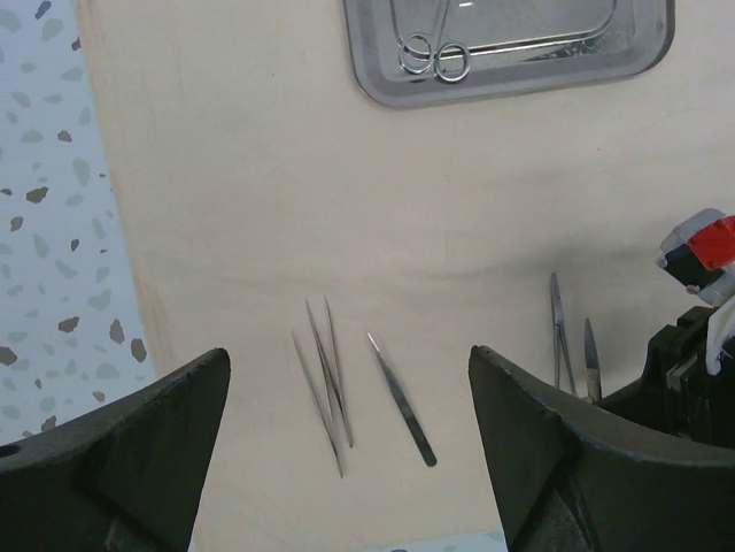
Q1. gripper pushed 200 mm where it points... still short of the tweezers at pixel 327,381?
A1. no

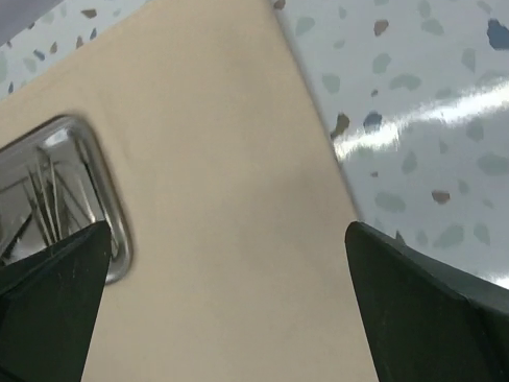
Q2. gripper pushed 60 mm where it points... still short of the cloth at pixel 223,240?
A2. yes

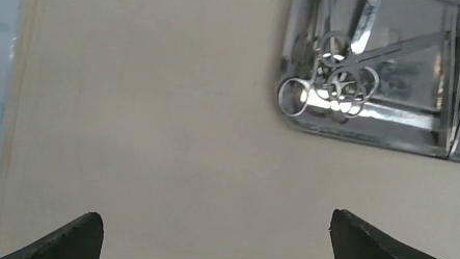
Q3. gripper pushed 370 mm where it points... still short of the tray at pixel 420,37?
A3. no

